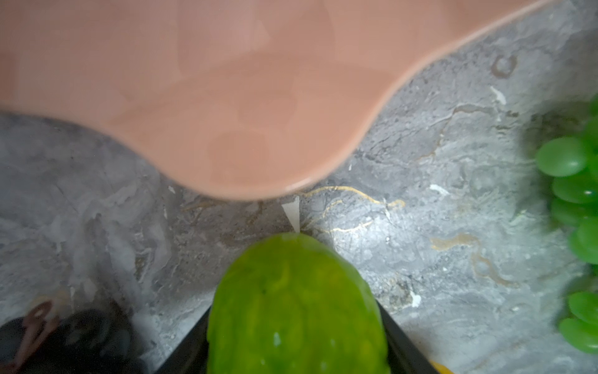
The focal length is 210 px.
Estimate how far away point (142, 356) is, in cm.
11.8
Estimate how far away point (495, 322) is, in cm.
14.1
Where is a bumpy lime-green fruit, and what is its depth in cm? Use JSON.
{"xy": [327, 338], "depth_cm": 5.7}
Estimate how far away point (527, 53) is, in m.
0.110
